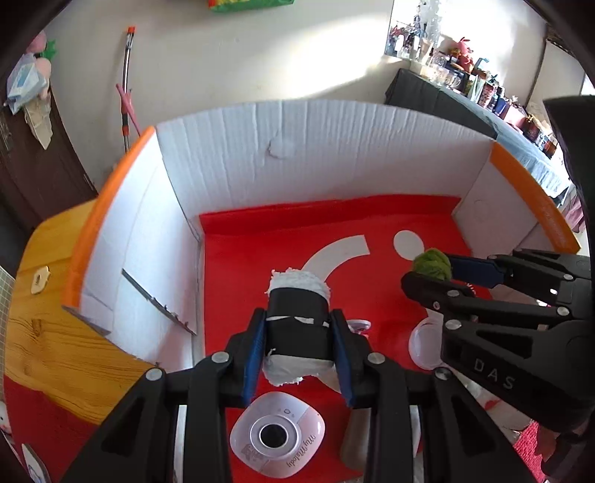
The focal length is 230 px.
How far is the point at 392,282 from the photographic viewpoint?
0.566 feet

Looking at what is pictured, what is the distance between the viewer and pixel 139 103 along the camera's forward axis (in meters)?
0.706

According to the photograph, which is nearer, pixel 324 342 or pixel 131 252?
pixel 131 252

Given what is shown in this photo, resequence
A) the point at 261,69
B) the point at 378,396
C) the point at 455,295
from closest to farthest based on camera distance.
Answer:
1. the point at 378,396
2. the point at 455,295
3. the point at 261,69

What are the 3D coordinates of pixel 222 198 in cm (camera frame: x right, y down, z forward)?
(-5.5, -4.3, 15.7)

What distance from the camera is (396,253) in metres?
0.187

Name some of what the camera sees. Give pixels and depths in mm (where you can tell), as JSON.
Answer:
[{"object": "green ball", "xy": [431, 262], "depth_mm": 133}, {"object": "black band", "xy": [298, 339]}, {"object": "open cardboard box", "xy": [260, 137], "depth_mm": 127}, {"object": "wooden table", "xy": [48, 334]}]

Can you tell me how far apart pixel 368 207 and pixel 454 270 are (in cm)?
9.1

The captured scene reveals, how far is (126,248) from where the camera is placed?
0.245ft

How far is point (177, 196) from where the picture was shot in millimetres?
142

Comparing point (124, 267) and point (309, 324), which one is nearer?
point (124, 267)

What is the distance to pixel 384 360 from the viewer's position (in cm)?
7.6

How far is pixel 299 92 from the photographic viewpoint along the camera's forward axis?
0.880m

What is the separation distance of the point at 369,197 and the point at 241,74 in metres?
1.005

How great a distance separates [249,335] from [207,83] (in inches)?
44.17

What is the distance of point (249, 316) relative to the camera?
15.3cm

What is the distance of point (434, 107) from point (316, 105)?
0.912 m

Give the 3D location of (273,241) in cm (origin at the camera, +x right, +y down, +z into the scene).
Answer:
(-2.0, -1.3, 18.5)
